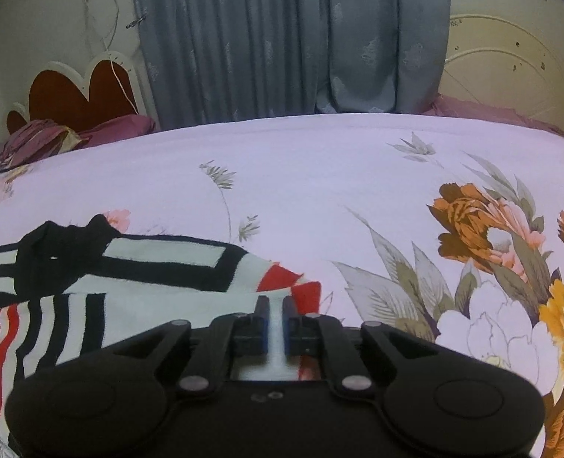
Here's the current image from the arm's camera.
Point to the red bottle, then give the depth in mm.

I don't see a red bottle.

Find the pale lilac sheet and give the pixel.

[319, 181]

